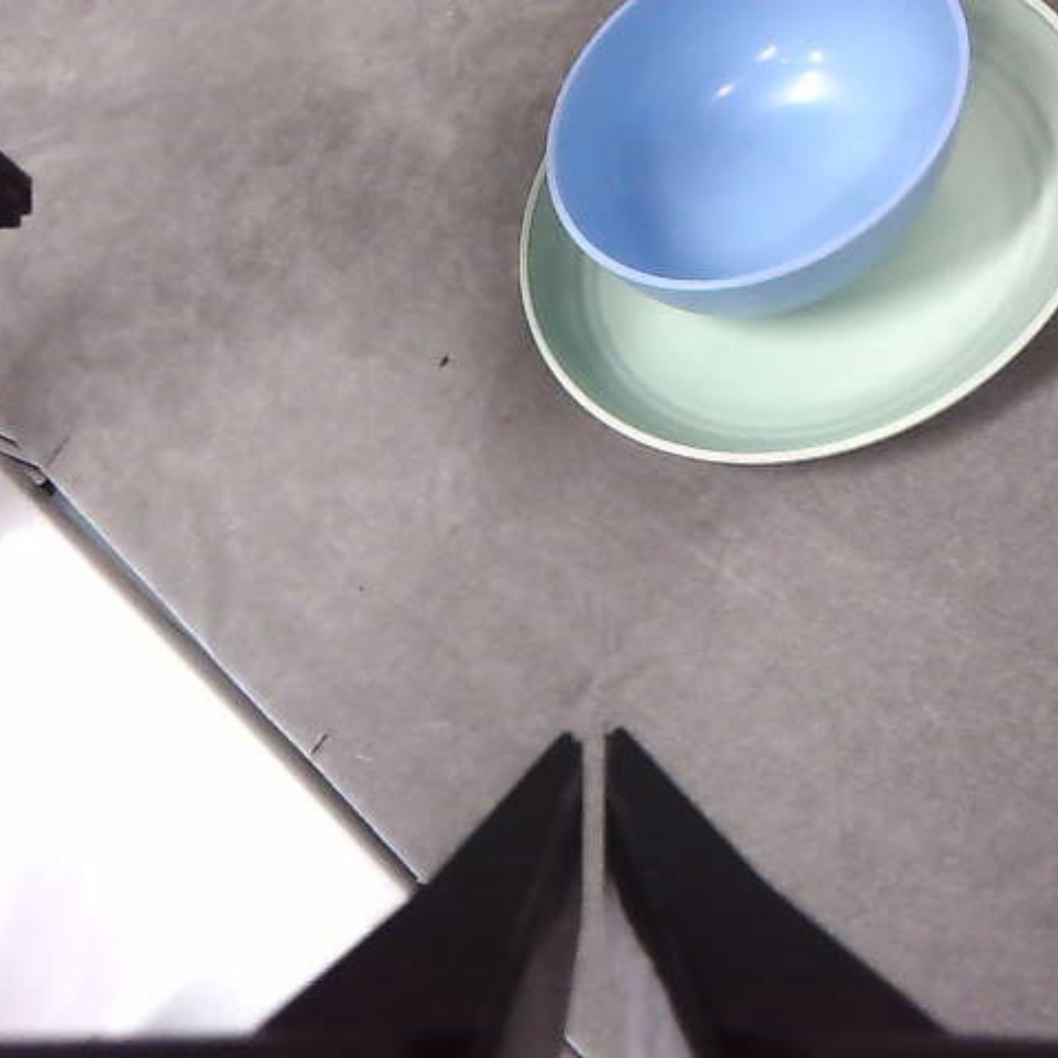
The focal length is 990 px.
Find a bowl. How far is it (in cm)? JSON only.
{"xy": [759, 133], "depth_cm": 36.9}
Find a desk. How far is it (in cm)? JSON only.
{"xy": [968, 664], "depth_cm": 29.3}
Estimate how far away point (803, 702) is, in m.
0.308
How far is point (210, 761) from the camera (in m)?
0.384
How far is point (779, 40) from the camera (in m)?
0.358
